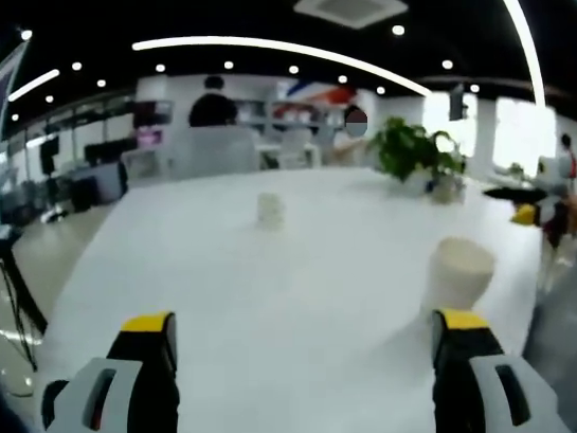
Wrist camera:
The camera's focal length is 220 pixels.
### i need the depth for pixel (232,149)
43.7 inches

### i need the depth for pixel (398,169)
29.7 inches

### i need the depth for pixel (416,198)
29.7 inches

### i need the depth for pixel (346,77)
214.1 inches

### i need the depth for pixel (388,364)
6.9 inches

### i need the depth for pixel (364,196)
29.8 inches

